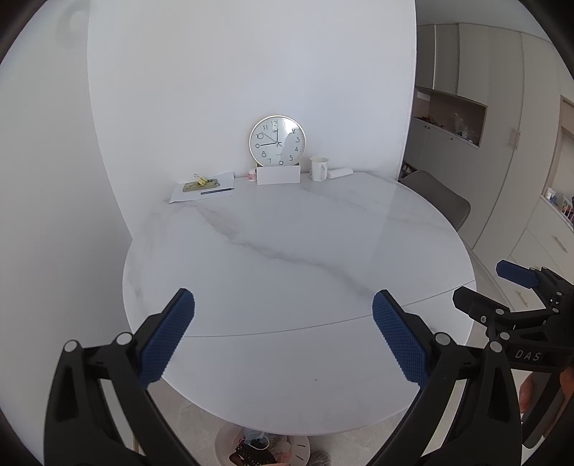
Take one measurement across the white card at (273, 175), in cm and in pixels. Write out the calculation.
Physical span ≈ 19.1 cm
Endpoints: (256, 176), (300, 174)
Span in the image = sqrt((300 - 256)^2 + (176 - 174)^2) = 44 px
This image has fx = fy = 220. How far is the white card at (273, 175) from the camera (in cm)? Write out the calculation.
Depth = focal length * physical span / span in the image = 220 * 19.1 / 44 = 95.5 cm
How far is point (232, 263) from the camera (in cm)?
59.4
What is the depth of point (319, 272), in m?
0.569
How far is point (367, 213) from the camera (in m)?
0.791
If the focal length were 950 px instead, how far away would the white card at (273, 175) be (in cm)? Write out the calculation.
Depth = focal length * physical span / span in the image = 950 * 19.1 / 44 = 412.4 cm
